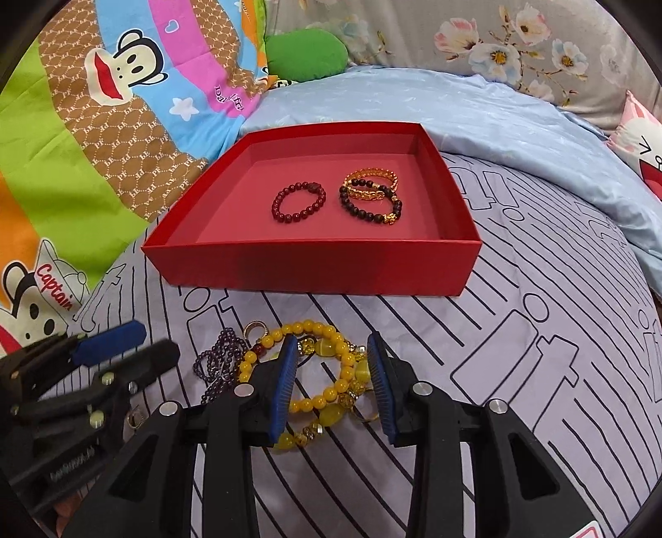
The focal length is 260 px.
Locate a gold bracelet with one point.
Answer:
[372, 176]

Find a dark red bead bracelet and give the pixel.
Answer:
(298, 203)

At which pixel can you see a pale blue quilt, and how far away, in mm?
[476,120], 334 mm

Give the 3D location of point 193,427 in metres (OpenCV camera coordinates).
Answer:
(-0.043, 0.046, 0.061)

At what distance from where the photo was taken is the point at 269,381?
85mm

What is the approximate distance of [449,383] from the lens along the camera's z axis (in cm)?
12.7

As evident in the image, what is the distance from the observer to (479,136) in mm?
281

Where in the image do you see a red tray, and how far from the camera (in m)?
(310, 269), 0.156 m

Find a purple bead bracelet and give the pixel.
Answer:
[219, 356]

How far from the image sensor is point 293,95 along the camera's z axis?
516mm

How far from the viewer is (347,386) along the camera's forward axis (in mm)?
127

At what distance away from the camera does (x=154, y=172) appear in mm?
326

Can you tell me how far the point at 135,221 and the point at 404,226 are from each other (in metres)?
0.367

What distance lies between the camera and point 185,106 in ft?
1.136

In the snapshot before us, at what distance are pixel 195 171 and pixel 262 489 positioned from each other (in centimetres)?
42.0

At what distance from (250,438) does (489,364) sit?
13.7 centimetres

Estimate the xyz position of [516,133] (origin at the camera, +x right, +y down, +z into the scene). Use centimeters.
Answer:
(31.9, -25.0, 30.4)

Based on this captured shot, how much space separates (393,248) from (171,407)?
12.5 centimetres

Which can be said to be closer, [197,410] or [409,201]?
[197,410]

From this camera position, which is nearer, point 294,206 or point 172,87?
point 294,206

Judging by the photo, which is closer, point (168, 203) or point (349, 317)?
point (349, 317)

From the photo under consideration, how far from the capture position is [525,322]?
0.462 ft
